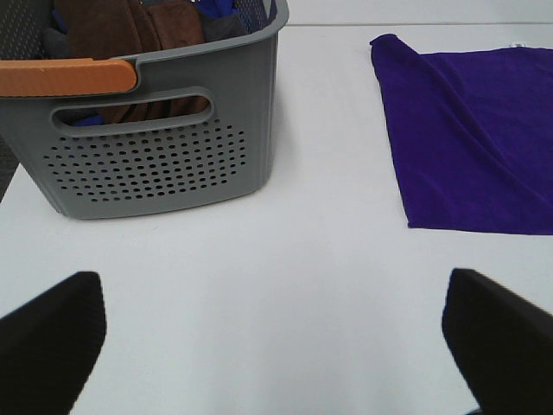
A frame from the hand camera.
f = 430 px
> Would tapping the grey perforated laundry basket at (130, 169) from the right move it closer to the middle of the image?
no
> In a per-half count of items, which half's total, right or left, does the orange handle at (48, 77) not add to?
right
